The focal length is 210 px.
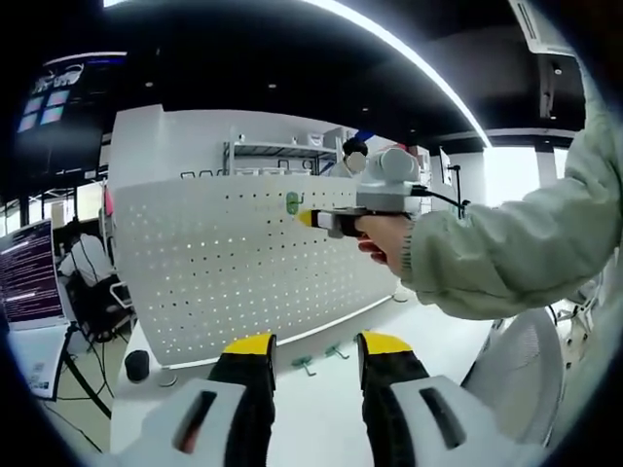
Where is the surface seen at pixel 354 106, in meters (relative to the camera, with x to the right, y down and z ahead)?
(0.651, -2.145, 2.829)

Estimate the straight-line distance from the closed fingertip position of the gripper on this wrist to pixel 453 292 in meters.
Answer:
0.139

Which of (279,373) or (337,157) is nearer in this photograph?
(279,373)

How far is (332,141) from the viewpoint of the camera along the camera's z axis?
2.905 meters

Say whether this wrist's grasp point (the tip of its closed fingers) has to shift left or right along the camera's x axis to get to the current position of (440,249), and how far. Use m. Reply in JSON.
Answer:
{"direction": "right", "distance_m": 0.117}

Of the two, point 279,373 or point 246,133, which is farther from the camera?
point 246,133

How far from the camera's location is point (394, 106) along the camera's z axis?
280.5 cm

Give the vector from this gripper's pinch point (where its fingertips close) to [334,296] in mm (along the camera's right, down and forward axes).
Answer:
(51, 94, 371)

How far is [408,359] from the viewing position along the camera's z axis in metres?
0.074

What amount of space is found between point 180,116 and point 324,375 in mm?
3212

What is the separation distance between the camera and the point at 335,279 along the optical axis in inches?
19.26

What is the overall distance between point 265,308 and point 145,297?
245mm

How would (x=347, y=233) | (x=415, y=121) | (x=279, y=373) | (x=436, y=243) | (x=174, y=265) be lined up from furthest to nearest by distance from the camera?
1. (x=415, y=121)
2. (x=279, y=373)
3. (x=174, y=265)
4. (x=347, y=233)
5. (x=436, y=243)

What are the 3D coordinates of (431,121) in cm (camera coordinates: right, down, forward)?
(235.6, -235.7, 317.3)

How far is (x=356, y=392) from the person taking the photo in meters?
0.277

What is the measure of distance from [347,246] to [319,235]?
0.086 metres

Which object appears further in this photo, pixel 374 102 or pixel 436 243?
pixel 374 102

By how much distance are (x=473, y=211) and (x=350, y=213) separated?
0.147m

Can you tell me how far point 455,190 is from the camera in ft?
14.203

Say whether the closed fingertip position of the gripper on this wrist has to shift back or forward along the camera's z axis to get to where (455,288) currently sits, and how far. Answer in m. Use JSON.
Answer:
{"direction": "forward", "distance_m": 0.033}

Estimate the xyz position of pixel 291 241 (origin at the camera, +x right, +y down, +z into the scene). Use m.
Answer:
(-0.047, 0.008, 0.413)

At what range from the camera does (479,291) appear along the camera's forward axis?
14.0cm

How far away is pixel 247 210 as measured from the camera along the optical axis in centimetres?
35.7

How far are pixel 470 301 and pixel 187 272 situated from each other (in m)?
0.405

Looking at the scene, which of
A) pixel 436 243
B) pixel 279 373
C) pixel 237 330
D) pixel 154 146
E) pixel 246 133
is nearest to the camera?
pixel 436 243

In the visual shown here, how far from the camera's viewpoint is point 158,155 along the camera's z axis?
1.954 meters

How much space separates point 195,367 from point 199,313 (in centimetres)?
13.5
